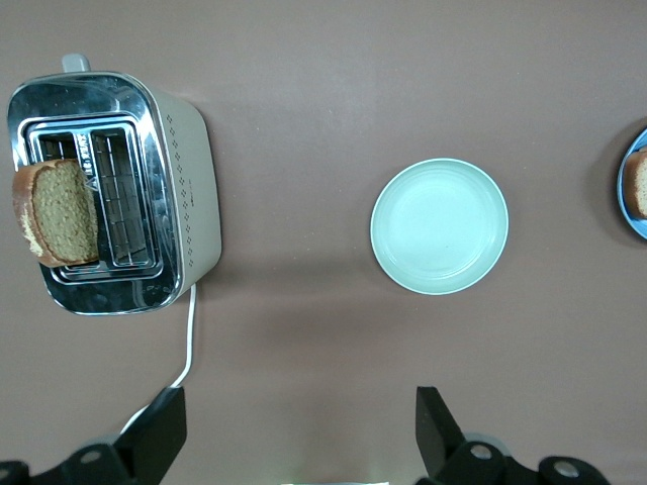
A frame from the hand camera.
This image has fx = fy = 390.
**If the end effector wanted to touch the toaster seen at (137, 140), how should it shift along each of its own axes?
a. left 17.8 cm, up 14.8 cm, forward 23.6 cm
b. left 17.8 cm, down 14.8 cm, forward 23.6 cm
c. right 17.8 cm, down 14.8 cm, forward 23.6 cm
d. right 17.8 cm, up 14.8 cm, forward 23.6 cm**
a

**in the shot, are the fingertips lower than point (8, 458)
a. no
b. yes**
a

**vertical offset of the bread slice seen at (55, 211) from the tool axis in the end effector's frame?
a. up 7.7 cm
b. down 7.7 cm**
a

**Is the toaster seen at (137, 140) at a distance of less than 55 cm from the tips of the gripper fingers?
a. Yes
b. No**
a

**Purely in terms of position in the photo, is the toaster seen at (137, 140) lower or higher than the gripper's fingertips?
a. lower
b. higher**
b

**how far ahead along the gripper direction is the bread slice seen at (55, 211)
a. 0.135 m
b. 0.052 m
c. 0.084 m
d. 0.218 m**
d

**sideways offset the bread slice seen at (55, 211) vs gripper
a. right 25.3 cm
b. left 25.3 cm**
b

